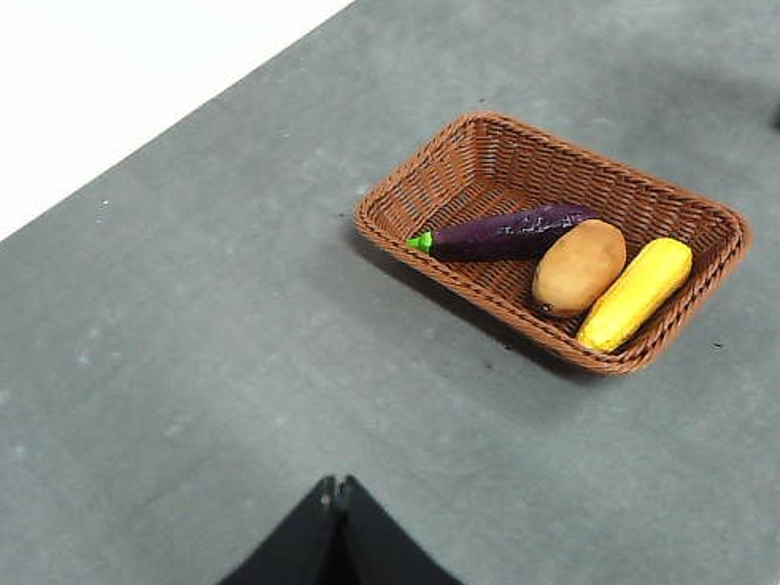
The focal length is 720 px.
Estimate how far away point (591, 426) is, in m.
0.564
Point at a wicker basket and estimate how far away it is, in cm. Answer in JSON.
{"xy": [490, 162], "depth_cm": 72.3}
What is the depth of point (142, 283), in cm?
74.6
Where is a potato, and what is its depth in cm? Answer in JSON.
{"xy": [585, 261], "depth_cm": 57.2}
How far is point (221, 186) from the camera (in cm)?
81.2
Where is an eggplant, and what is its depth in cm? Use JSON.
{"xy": [518, 234], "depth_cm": 62.4}
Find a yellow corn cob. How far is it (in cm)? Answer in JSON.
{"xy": [663, 264], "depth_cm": 56.3}
